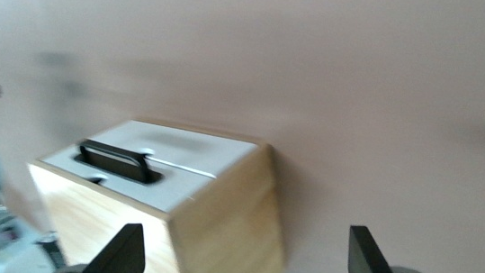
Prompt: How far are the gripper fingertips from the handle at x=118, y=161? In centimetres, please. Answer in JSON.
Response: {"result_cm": 38.9}

